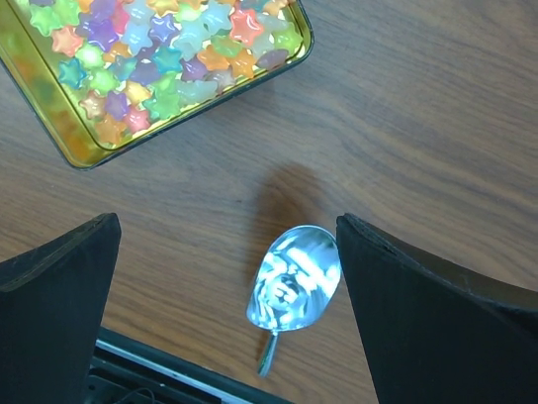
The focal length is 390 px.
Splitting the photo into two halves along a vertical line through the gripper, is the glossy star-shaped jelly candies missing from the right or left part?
right
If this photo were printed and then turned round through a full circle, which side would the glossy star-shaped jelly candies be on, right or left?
left
